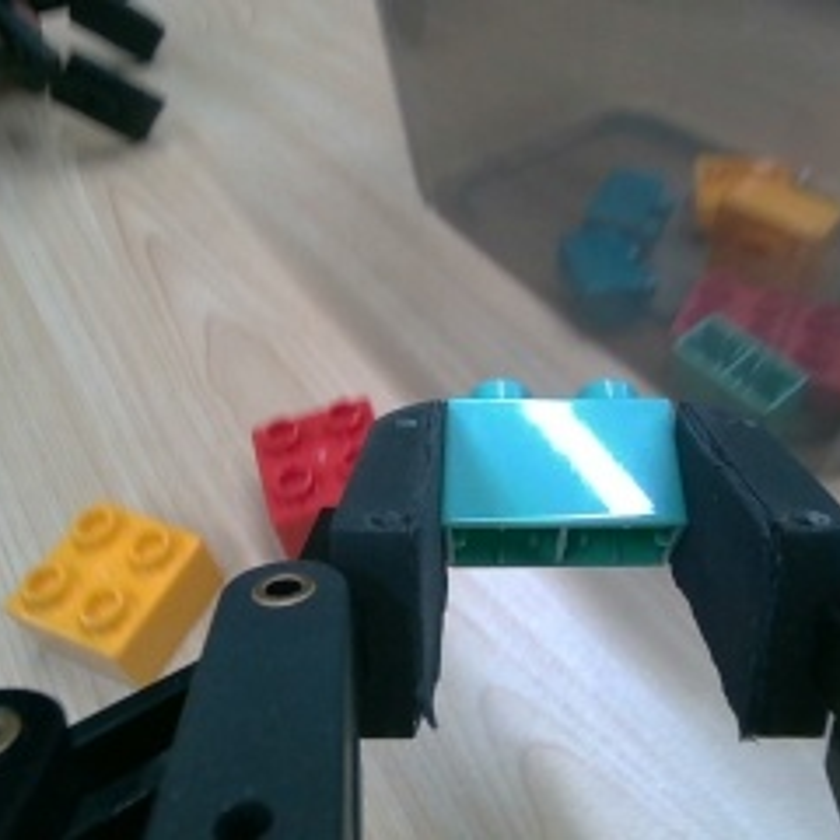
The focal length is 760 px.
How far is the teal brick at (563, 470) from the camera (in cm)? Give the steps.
Actual size ≈ 2.3 cm
Edge pixels: (563, 400), (563, 565)
Apparent size = 565 - 400 = 165 px
Depth = focal length · actual size / apparent size = 760 · 2.3 / 165 = 10.6 cm
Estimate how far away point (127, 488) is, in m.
0.209
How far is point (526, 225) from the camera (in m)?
0.237
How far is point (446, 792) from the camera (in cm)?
15.4
